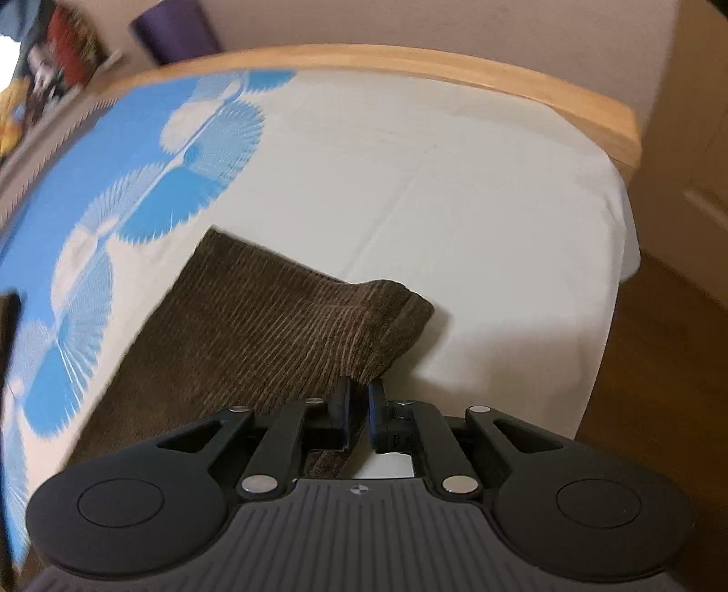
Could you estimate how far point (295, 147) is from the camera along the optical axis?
33.0cm

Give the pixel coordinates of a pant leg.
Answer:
(282, 328)

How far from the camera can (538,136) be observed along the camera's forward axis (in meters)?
0.263

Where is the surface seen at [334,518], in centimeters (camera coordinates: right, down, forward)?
(-0.4, 3.5, 4.9)

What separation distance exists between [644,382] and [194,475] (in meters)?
0.891

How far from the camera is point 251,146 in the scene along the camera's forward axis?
1.160 feet

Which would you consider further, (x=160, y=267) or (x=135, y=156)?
(x=135, y=156)

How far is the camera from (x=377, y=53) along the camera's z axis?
1.202 ft

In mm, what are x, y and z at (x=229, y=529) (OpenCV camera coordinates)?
(-21, 36, 44)

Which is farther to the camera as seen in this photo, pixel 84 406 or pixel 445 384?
pixel 84 406

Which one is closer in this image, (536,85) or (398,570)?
(398,570)

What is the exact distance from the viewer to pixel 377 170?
11.27 inches

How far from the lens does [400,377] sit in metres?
0.206

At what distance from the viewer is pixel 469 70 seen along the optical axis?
12.40 inches

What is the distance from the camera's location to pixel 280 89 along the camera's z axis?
400 mm

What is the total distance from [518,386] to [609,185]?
7.82 inches

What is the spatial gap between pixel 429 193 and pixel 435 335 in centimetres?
12.1

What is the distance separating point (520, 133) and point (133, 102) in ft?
2.785
